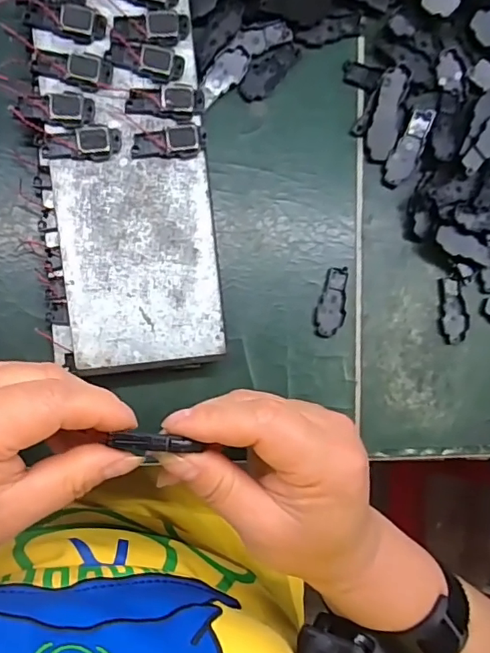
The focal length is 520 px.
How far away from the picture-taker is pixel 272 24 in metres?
0.331

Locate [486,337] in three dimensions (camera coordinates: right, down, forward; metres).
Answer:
(0.134, 0.014, 0.347)

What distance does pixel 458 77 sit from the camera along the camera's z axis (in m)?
0.360

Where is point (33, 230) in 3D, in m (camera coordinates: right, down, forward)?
(-0.116, -0.048, 0.280)

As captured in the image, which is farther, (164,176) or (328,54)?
(328,54)

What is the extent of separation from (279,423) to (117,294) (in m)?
0.118

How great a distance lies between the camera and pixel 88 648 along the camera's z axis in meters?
0.194

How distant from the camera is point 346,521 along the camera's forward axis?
214 millimetres

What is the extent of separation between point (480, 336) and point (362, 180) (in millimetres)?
113

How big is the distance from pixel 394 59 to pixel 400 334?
0.492ft

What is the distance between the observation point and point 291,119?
0.334 meters

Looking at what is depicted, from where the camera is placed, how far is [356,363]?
32.4 cm

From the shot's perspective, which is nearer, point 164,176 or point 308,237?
point 164,176

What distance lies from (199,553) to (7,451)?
0.565ft

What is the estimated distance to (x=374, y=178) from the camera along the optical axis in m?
0.344

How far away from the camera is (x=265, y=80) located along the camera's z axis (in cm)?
33.0

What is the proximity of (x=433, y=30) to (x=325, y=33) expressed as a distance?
2.39 inches

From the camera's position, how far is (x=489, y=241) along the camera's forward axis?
353 mm

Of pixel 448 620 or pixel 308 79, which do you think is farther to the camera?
pixel 308 79

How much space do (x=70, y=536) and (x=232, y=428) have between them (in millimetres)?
135

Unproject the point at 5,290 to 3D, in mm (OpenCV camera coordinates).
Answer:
(-130, -17, 270)
